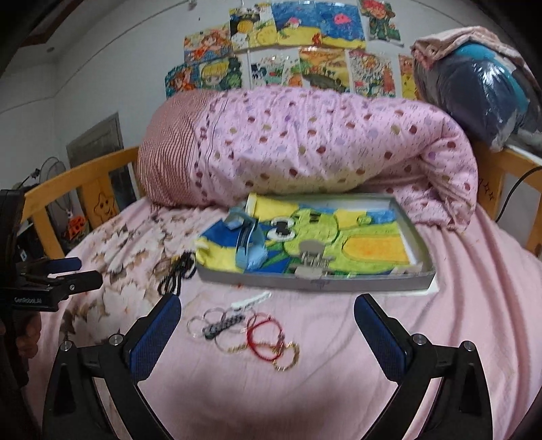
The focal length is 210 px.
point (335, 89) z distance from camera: 855 millimeters
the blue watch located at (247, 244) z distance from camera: 299 millimeters
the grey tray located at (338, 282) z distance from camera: 241 millimeters
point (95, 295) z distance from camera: 266 millimeters
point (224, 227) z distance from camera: 391 millimeters
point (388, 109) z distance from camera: 309 millimeters
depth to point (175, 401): 140 millimeters
